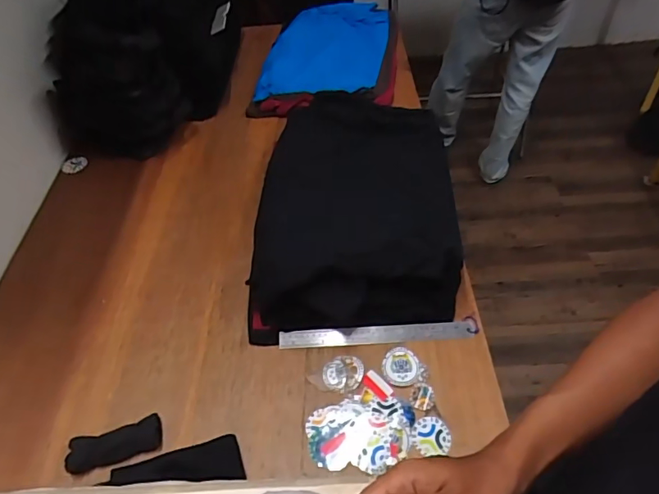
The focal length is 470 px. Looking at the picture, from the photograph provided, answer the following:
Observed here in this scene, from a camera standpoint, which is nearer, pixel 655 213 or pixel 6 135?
pixel 6 135

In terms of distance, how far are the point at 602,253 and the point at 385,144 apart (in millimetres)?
1296

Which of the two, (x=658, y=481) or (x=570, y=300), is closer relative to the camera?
(x=658, y=481)

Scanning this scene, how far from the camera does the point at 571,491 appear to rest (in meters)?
0.387

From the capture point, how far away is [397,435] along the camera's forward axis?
694 mm

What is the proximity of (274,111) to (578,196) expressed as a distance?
1.531 metres

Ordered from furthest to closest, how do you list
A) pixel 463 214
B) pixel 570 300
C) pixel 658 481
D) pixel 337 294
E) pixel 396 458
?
pixel 463 214
pixel 570 300
pixel 337 294
pixel 396 458
pixel 658 481

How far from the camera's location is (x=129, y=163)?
44.87 inches

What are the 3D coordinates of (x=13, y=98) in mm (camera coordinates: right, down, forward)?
(-692, -327, 1047)

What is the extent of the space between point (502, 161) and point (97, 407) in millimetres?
1772

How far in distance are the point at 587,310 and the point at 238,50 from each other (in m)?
1.499

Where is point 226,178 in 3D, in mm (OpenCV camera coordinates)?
(-231, -157, 1063)

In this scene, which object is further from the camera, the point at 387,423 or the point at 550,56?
the point at 550,56

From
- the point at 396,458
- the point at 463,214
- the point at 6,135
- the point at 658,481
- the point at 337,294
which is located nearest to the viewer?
the point at 658,481

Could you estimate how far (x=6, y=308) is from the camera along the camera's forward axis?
3.068 ft

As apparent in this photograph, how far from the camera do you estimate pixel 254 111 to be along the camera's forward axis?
1.212 m

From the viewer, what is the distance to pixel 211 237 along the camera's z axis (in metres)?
0.957

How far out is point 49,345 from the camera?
0.850m

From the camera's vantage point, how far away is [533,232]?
6.328 feet

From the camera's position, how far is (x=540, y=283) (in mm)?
1769

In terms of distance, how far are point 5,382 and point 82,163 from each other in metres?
0.538

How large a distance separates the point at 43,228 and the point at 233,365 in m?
0.608

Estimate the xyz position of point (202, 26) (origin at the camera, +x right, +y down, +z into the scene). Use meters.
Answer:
(-0.330, -0.578, 1.217)
